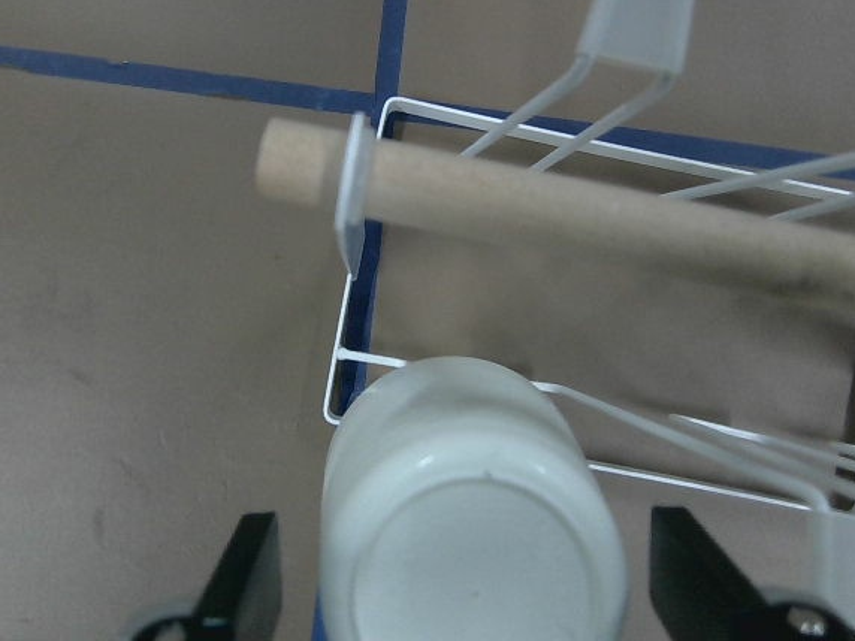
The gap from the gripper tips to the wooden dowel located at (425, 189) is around 3.5 inches.
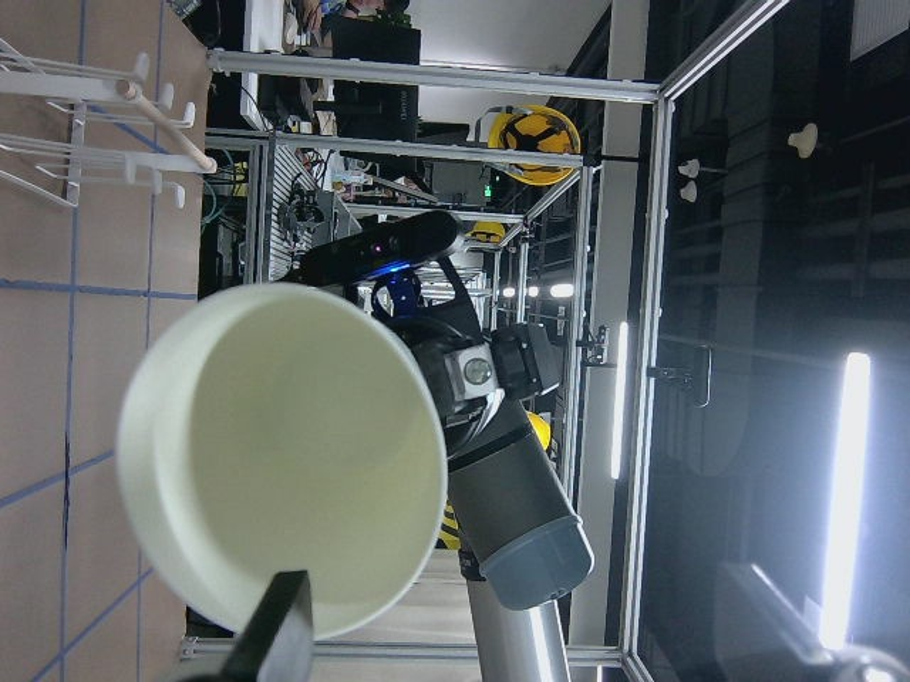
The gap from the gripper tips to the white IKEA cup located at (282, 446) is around 3.1 inches.
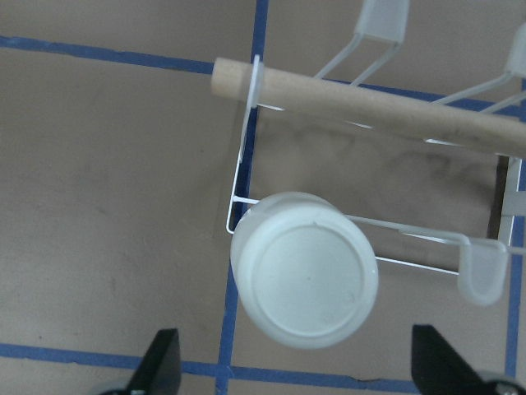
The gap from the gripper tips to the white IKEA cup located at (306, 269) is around 1.2 inches.
